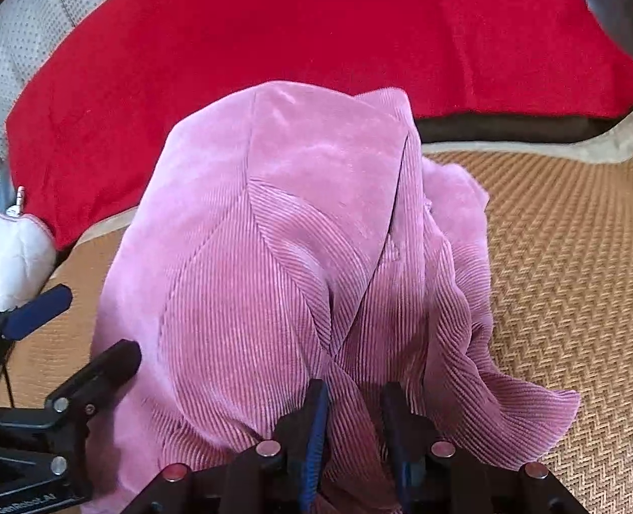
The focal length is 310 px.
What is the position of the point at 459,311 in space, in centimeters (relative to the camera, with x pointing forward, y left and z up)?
(11.9, -6.0, -2.2)

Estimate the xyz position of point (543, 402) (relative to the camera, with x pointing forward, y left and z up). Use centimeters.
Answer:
(9.4, -9.5, -5.8)

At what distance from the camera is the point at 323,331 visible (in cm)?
11.9

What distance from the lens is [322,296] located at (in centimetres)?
12.2

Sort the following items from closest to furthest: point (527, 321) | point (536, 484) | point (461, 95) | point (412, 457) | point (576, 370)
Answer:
point (536, 484), point (412, 457), point (576, 370), point (527, 321), point (461, 95)

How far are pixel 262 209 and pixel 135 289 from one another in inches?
2.58

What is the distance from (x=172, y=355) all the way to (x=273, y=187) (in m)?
0.084

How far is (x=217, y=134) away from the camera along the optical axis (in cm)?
17.1

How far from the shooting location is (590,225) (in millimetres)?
182

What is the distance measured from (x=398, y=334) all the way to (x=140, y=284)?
0.370 ft

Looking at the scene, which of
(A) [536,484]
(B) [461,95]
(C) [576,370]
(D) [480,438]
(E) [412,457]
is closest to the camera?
(A) [536,484]

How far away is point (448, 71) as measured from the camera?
30.6 centimetres

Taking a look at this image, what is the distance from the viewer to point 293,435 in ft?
0.256

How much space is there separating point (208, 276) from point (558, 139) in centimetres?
43.9

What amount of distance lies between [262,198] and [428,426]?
0.365ft

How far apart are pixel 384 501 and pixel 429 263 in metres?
0.105

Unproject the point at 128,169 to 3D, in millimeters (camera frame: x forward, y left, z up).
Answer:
(445, 320, 160)

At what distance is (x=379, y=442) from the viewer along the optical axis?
0.323 feet

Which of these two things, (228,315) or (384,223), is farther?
(384,223)

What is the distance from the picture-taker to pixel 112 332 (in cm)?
11.2

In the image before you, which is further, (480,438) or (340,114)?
(340,114)

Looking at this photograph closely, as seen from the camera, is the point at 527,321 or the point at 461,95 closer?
the point at 527,321

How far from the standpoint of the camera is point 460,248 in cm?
15.7
